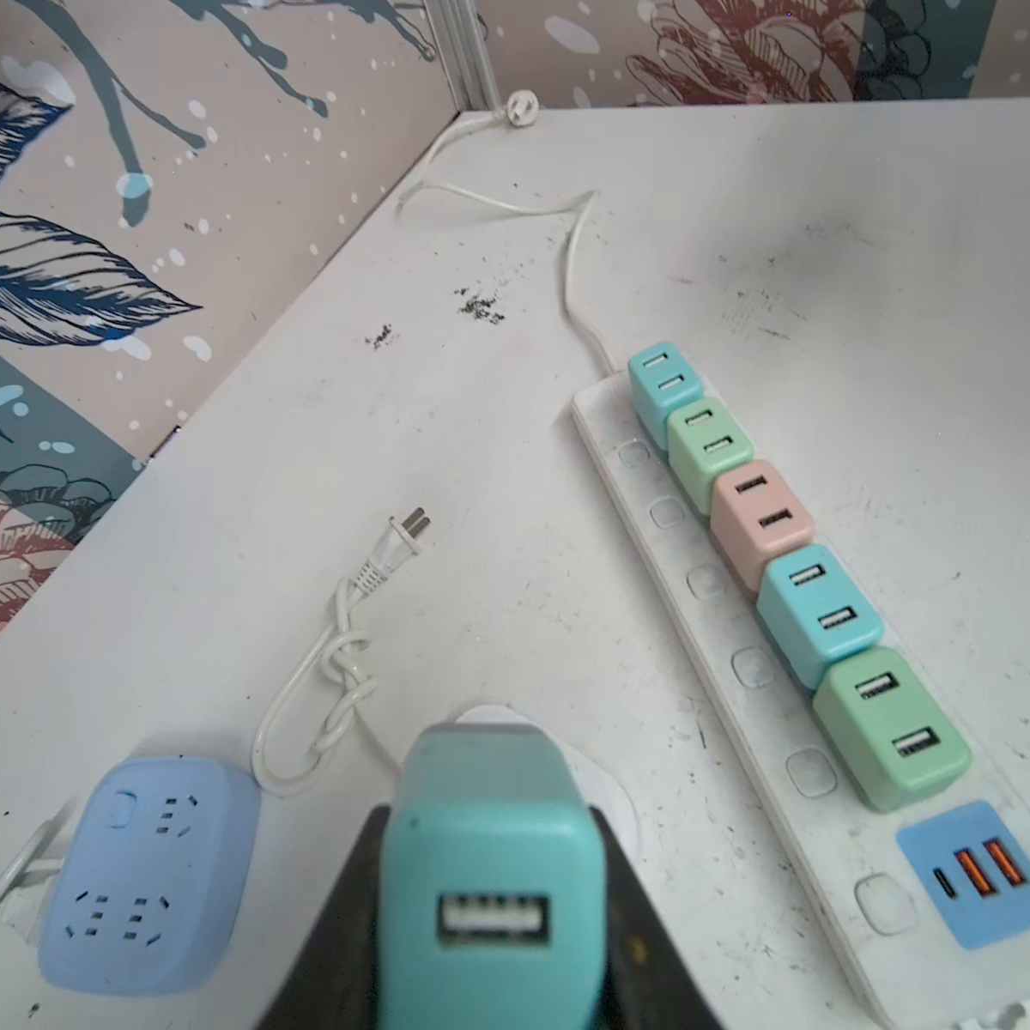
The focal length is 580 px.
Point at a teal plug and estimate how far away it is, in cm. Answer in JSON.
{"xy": [491, 856], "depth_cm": 6.4}
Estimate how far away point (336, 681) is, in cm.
33.5
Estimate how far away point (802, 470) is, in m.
0.324
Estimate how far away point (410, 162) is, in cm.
70.5
